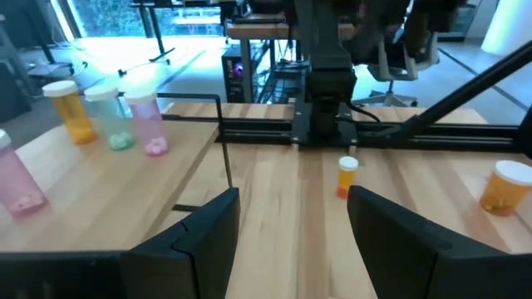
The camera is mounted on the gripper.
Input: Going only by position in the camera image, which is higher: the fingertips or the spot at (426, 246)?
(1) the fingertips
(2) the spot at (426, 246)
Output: 1
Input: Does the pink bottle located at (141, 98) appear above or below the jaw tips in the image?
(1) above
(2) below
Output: 1
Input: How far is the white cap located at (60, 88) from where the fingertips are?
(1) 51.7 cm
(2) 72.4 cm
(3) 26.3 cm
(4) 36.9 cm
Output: 3
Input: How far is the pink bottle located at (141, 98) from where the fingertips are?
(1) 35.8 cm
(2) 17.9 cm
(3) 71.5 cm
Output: 2
